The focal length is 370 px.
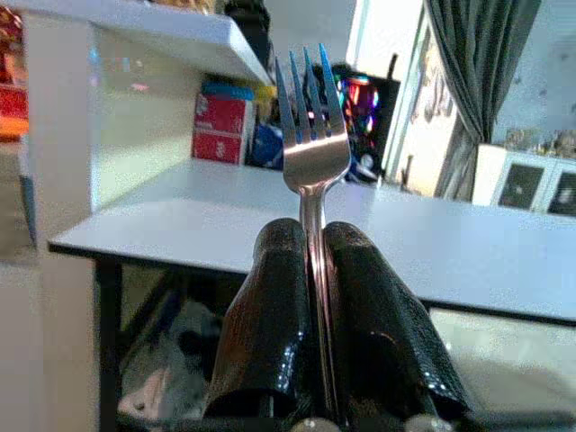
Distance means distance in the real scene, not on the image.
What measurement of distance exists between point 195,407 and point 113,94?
26.08 inches

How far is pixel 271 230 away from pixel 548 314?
0.56 meters

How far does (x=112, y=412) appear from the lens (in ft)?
2.02

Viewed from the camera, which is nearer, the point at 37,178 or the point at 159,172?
the point at 37,178

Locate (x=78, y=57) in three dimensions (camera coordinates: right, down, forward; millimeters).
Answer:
(-280, -208, 484)

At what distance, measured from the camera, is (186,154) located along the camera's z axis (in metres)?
1.11

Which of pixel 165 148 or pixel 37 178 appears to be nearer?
pixel 37 178

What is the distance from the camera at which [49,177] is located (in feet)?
1.76

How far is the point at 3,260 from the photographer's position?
59.2 cm

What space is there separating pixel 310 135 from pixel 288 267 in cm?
6.2

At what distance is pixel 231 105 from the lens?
1118 millimetres

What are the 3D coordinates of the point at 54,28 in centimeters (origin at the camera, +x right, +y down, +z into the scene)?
(-30.6, -24.2, 47.4)

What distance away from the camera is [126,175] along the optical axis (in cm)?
67.5

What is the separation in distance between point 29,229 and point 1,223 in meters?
0.04

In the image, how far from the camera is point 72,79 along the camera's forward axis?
491mm

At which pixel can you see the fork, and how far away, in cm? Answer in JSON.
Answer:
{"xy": [314, 160], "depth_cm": 11.9}

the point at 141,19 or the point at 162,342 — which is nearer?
the point at 141,19

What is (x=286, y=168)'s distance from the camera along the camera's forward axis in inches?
4.75
